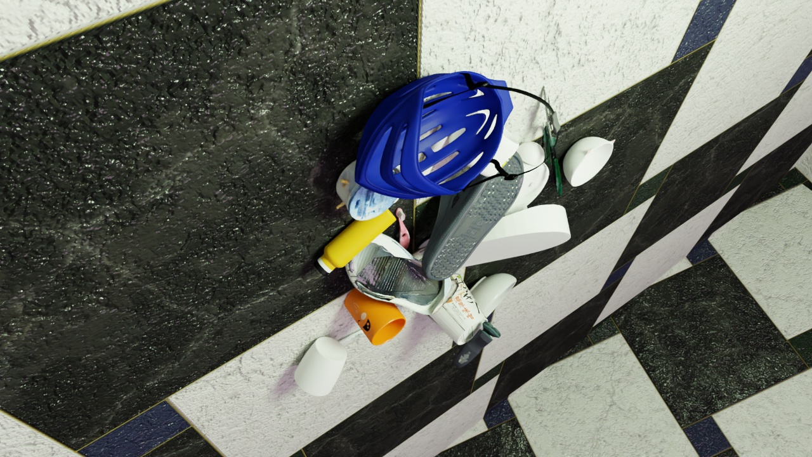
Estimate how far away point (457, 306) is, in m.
1.25
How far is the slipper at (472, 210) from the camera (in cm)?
101.5
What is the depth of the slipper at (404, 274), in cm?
103.9
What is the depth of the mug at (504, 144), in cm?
89.8
